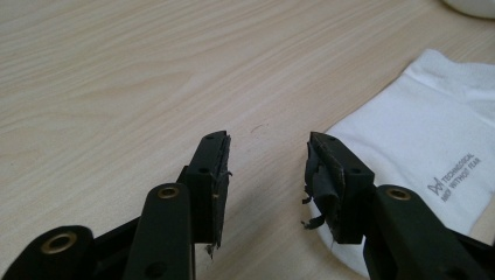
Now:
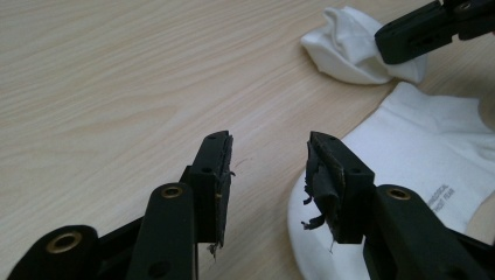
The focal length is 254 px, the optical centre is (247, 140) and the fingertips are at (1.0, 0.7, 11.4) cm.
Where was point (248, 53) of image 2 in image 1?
[264, 19]
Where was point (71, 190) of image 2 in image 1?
[88, 152]
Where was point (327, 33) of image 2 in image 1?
out of view
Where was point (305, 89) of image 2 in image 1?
[324, 56]
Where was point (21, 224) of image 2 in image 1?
[41, 182]
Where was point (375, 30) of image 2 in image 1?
out of view
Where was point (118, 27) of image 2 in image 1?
out of view
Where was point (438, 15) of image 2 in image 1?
out of view
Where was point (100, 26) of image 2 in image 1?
out of view
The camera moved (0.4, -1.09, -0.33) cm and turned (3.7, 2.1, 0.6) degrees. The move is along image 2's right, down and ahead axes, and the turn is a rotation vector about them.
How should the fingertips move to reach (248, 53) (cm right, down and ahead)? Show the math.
In image 1: (264, 19)
Lens distortion: small
With the camera's turn undone = (264, 19) rotated by (-3.7, -2.1, -0.6) degrees = (253, 39)
Shift in y = 39 − 53 = -14 px
Pixels from centre = 39 − 140 = -101 px
Depth = (focal length × move down − pixels from centre × move ahead) ÷ shift = (254 × (-1.09) − (-101) × (-0.33)) ÷ (-14) = (-276.86 − 33.33) ÷ (-14) = -310.19 ÷ (-14) = 22.2 cm
Right of the camera = (x − centre x) × depth ÷ focal length = (248 − 247) × 22.2 ÷ 254 = 0.1 cm
Down from the camera = (y − centre y) × depth ÷ focal length = (53 − 140) × 22.2 ÷ 254 = -7.6 cm
Offset = (right, down, depth) − fingertips = (0.1, -7.6, 22.2) − (1.0, 0.7, 11.4) = (-0.9, -8.3, 10.8) cm
Between the fingers? no
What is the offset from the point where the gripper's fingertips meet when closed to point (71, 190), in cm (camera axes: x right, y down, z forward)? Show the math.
In image 1: (88, 152)
Lens distortion: small
With the camera's turn undone = (88, 152) rotated by (-3.7, -2.1, -0.6) degrees = (74, 171)
Shift in y = 171 − 190 = -19 px
Pixels from centre = 171 − 140 = 31 px
Depth = (focal length × move down − pixels from centre × move ahead) ÷ shift = (254 × (-1.09) − 31 × (-0.33)) ÷ (-19) = (-276.86 − (-10.23)) ÷ (-19) = -266.63 ÷ (-19) = 14.0 cm
Right of the camera = (x − centre x) × depth ÷ focal length = (71 − 247) × 14.0 ÷ 254 = -9.7 cm
Down from the camera = (y − centre y) × depth ÷ focal length = (190 − 140) × 14.0 ÷ 254 = 2.8 cm
Offset = (right, down, depth) − fingertips = (-9.7, 2.8, 14.0) − (1.0, 0.7, 11.4) = (-10.7, 2.1, 2.6) cm
Between the fingers? no
